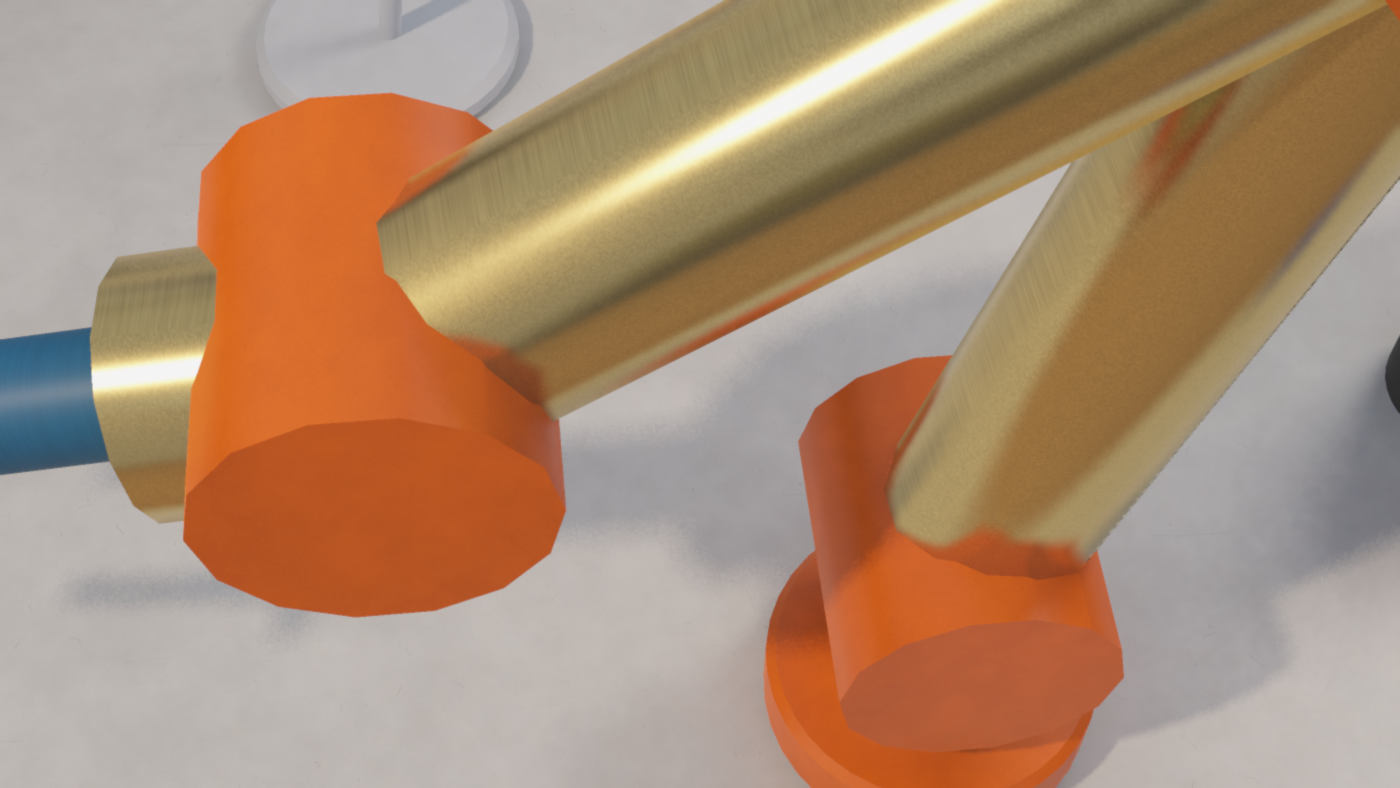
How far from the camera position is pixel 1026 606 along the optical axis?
0.710 m

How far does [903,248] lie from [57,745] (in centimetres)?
46.5

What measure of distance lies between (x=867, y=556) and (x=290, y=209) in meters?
0.271

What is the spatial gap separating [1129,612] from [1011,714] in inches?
5.93

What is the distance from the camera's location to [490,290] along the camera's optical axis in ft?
1.778

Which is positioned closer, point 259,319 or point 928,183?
point 928,183

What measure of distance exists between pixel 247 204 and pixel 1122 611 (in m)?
0.477

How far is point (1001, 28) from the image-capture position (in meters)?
0.491

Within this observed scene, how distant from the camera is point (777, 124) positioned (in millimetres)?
512

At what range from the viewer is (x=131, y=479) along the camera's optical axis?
0.580m

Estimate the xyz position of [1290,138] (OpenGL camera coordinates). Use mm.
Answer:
(158, 68, -540)

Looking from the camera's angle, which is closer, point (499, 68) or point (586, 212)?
point (586, 212)

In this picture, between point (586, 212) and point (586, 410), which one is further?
point (586, 410)

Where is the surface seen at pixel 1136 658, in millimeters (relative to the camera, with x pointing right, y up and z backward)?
(192, -116, -886)

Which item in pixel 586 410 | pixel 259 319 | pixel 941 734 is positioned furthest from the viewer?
pixel 586 410

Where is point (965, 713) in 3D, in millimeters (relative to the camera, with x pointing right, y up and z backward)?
(101, -121, -765)

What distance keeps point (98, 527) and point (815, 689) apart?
33.8 centimetres

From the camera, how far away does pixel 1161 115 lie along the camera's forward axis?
51.5 cm

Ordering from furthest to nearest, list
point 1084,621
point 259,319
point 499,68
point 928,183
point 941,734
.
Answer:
point 499,68 > point 941,734 > point 1084,621 > point 259,319 > point 928,183

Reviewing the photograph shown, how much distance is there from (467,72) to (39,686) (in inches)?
15.14

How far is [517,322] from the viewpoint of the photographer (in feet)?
1.786

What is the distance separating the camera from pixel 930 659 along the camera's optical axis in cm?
72.4

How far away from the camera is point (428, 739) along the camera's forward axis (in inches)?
33.89
